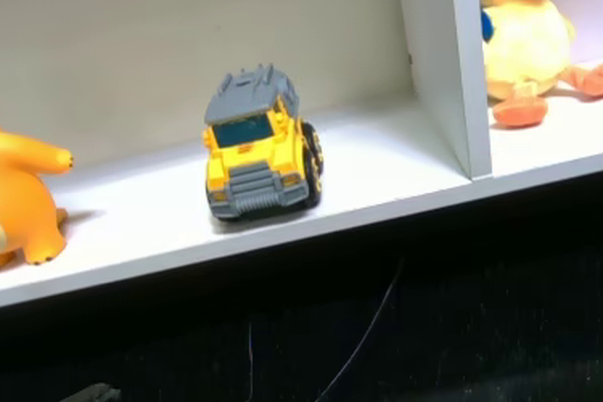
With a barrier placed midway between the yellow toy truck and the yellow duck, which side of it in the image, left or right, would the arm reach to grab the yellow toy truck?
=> left
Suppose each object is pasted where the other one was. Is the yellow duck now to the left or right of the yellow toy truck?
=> left
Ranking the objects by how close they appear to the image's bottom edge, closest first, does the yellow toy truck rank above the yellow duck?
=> yes
